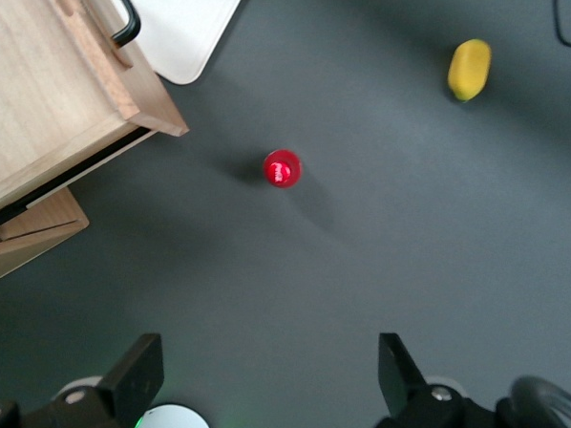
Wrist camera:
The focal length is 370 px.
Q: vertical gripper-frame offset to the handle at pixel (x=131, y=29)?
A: 18.8 cm up.
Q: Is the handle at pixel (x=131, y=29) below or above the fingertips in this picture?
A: Above.
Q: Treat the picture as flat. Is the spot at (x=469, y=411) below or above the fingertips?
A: Below.
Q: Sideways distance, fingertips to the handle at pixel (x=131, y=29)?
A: 12.6 cm to the left.
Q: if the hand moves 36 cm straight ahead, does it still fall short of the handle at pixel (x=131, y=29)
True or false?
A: False.
